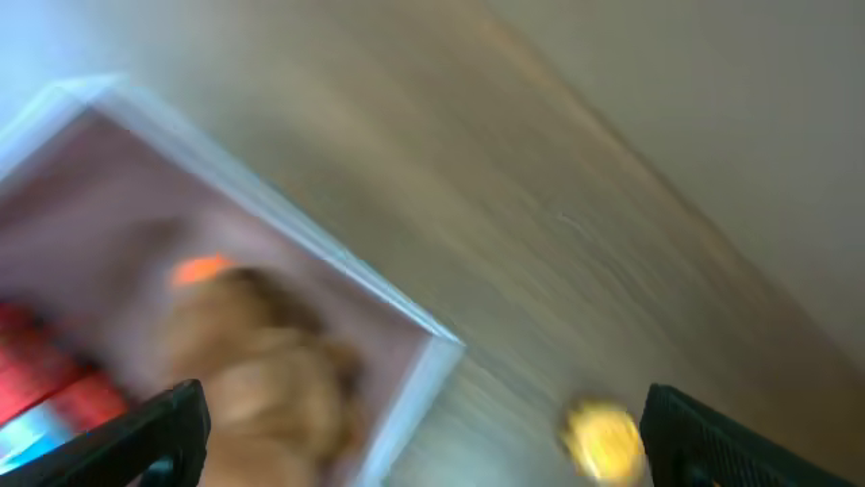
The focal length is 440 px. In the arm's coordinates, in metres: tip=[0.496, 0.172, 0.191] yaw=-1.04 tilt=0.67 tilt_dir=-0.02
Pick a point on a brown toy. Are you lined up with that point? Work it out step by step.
Brown toy: pixel (275, 371)
Spot straight below the gripper: (307, 334)
Error right in the image ≈ -0.024 m
Error up in the image ≈ -0.010 m
Image right, in the arm's axes = (cos(yaw), sin(yaw)) = (cos(-1.04), sin(-1.04)) = (0.506, -0.862)
Image up, in the arm's axes = (-sin(yaw), cos(yaw)) = (0.862, 0.506)
Move = error right × image right + error up × image up = -0.024 × (0.506, -0.862) + (-0.010) × (0.862, 0.506) = (-0.021, 0.016) m
Target = tip + move = (0.496, 0.172) + (-0.021, 0.016) = (0.475, 0.188) m
Length of the move = √((-0.021)² + 0.016²) = 0.026 m
Lined up (within 0.02 m)? 0.026 ≥ 0.02, so no
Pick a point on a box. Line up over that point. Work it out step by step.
Box: pixel (130, 198)
Spot straight below the gripper: (307, 334)
Error right in the image ≈ -0.103 m
Error up in the image ≈ 0.078 m
Image right, in the arm's axes = (cos(yaw), sin(yaw)) = (cos(-1.04), sin(-1.04)) = (0.506, -0.862)
Image up, in the arm's axes = (-sin(yaw), cos(yaw)) = (0.862, 0.506)
Move = error right × image right + error up × image up = -0.103 × (0.506, -0.862) + 0.078 × (0.862, 0.506) = (0.015, 0.128) m
Target = tip + move = (0.496, 0.172) + (0.015, 0.128) = (0.511, 0.300) m
Length of the move = √(0.015² + 0.128²) = 0.129 m
Already lined up (within 0.02 m)? 0.129 ≥ 0.02, so no
